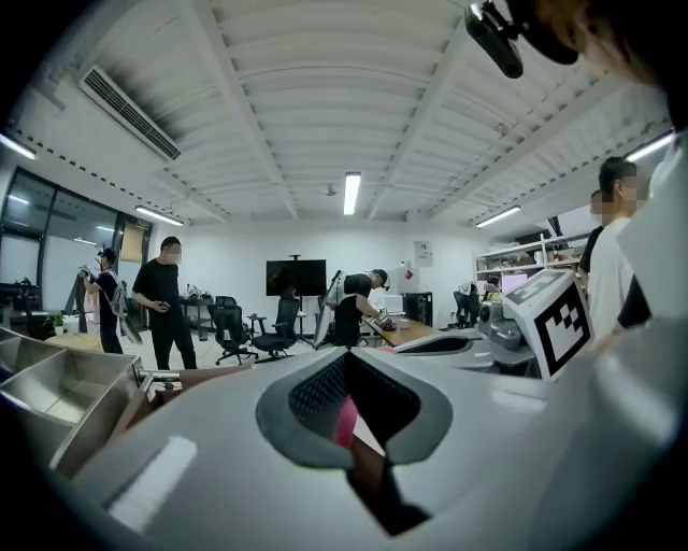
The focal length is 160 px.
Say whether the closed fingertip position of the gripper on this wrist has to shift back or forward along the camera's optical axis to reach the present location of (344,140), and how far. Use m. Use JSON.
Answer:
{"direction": "forward", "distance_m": 1.712}

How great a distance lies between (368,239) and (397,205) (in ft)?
3.178

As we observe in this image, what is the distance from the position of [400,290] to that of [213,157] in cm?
389.2

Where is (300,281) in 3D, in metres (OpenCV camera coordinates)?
(-0.931, 0.314, 3.138)

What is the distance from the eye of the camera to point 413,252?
3.440 m

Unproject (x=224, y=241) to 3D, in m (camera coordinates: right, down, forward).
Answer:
(-2.795, -0.545, 3.144)

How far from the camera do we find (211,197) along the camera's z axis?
256.2 cm

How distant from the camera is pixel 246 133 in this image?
1.416 metres

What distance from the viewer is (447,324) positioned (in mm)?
3269

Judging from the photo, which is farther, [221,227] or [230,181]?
[221,227]

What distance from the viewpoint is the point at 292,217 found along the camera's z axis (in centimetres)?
341.8

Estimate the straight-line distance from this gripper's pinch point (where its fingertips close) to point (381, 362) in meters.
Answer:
0.031

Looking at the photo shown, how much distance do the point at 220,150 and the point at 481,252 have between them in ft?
19.067

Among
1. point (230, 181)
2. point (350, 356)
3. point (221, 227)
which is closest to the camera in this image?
point (350, 356)

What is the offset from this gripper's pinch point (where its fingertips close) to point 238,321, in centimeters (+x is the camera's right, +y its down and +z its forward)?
(-144.1, 67.9, 172.2)

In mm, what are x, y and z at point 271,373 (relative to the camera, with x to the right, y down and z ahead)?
(-37, 52, 65)

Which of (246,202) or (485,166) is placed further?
(246,202)

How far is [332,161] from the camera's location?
2187 mm

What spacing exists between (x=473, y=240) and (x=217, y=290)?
20.500 feet

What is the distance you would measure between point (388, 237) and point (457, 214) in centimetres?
182.4

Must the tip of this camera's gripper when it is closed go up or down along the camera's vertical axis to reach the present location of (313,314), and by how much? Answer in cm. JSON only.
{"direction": "down", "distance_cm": 94.1}

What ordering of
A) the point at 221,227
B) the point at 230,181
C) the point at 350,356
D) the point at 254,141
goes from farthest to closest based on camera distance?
the point at 221,227, the point at 230,181, the point at 254,141, the point at 350,356

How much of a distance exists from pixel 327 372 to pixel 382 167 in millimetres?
2813

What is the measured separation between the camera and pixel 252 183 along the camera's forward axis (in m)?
2.451

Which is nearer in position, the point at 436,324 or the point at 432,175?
the point at 432,175

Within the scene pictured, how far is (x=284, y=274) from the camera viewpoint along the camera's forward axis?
3.122 meters

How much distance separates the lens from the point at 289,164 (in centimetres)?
215.6
